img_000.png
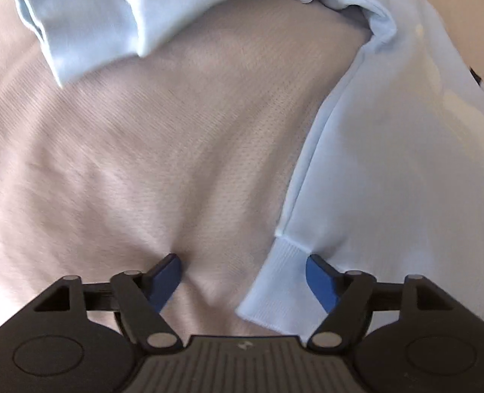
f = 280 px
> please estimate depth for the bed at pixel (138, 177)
12.3 cm
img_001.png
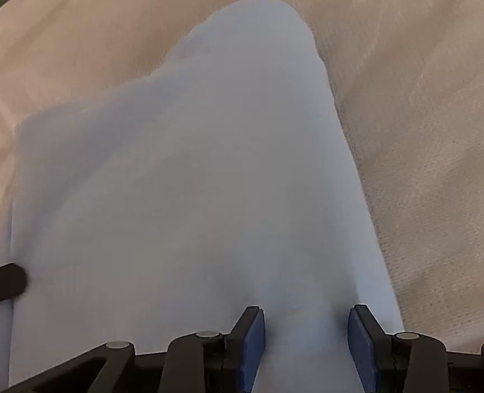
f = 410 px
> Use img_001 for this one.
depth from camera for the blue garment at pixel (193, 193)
16.4 cm
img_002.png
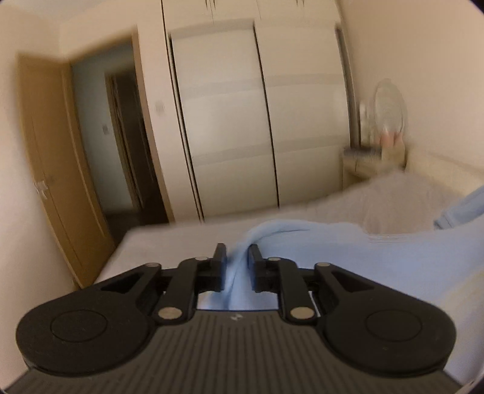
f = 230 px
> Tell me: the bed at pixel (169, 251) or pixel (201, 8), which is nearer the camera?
The bed at pixel (169, 251)
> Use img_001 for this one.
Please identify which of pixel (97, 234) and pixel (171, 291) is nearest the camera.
Pixel (171, 291)
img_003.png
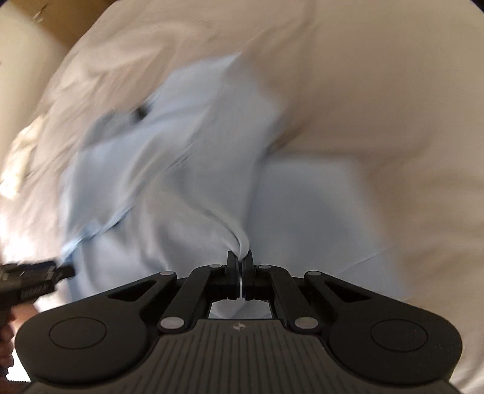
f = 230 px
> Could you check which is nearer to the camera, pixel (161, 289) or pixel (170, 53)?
Pixel (161, 289)
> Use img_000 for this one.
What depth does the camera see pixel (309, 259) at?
12.7 cm
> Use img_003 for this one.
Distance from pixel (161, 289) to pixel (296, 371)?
5.6 cm
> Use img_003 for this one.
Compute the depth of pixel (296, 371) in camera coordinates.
3.9 cm
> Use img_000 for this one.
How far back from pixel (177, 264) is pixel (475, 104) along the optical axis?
14.9 cm
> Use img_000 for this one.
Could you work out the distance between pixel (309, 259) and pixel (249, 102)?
8.5 cm
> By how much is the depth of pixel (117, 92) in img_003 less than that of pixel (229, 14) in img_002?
134.4 cm
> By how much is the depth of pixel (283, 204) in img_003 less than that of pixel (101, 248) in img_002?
181.9 cm
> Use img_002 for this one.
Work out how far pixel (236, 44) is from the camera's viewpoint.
183.9 cm
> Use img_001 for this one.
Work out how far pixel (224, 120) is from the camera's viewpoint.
17.0 cm
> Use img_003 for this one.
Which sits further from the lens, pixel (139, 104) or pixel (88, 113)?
Pixel (88, 113)
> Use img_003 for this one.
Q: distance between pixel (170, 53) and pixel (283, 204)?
36.7 cm
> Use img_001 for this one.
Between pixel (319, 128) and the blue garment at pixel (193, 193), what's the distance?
5.5 cm
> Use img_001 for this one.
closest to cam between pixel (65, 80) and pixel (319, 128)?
Pixel (319, 128)
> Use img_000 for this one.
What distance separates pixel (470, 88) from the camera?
27.2 cm
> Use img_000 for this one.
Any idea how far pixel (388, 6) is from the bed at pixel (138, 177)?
28.9 cm
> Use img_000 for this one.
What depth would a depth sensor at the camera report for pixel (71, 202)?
11.2 cm
